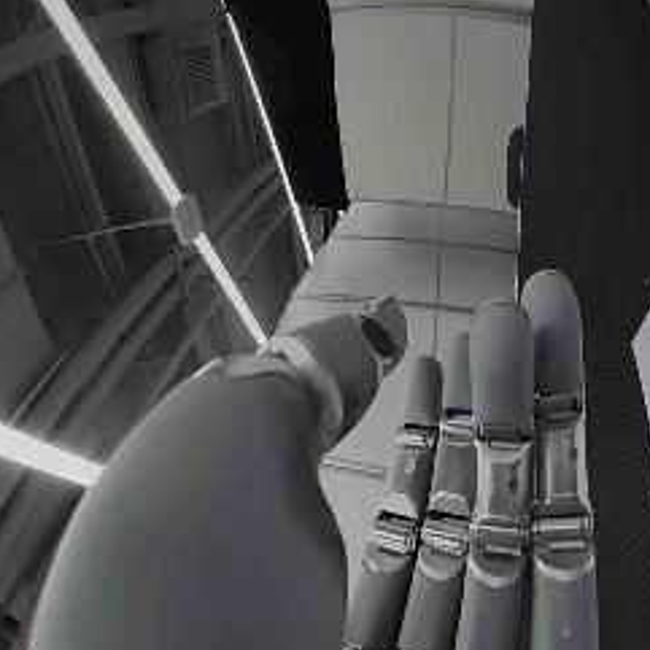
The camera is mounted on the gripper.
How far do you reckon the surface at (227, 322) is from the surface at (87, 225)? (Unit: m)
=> I'd say 1.86 metres.
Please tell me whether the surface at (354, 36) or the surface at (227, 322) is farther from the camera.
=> The surface at (227, 322) is further away.
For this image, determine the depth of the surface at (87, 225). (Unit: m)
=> Its depth is about 2.42 metres.
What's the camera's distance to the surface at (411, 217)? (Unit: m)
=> Around 2.36 metres.
